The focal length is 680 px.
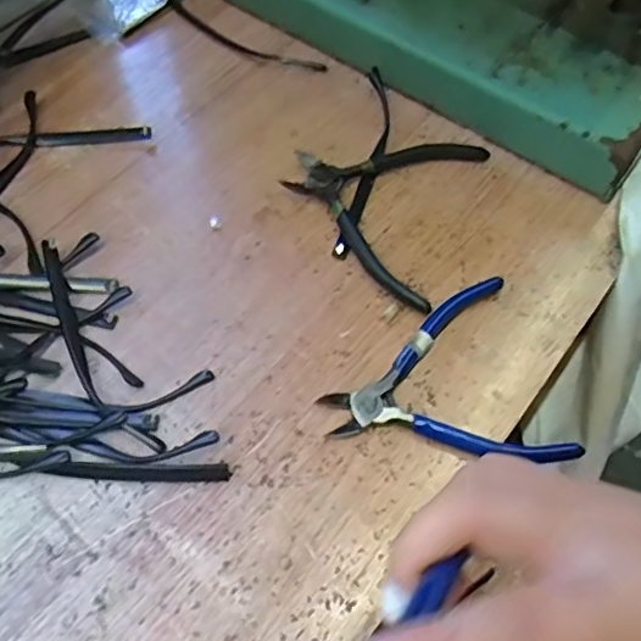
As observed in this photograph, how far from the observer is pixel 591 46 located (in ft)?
1.363

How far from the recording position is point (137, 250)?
39.8 centimetres

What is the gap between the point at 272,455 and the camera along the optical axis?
343mm

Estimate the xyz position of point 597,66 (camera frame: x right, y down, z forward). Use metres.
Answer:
(0.171, -0.156, 0.407)

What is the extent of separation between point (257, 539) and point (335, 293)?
0.136 metres

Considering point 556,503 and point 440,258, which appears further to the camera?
point 440,258

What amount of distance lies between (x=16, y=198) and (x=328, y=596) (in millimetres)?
290

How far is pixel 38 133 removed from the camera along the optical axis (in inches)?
17.26

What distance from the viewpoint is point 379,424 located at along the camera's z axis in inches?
13.65

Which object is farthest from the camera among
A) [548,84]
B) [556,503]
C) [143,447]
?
[548,84]

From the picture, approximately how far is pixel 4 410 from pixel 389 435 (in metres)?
0.193

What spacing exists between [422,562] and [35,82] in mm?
420

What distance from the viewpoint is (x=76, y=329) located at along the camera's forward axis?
1.211 ft

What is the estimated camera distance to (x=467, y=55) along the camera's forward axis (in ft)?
1.363

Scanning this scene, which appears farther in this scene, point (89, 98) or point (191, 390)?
point (89, 98)

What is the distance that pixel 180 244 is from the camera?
0.399m

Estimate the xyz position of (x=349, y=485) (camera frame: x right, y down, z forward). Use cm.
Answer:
(1.4, 7.8, 33.6)

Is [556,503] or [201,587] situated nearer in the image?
[556,503]

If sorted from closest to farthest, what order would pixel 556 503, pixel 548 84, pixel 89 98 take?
1. pixel 556 503
2. pixel 548 84
3. pixel 89 98

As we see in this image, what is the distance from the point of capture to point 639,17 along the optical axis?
387 mm

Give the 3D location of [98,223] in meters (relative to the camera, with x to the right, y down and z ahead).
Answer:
(-0.132, -0.058, 0.405)

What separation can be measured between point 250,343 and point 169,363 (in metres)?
0.044

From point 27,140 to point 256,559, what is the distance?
29.6 cm
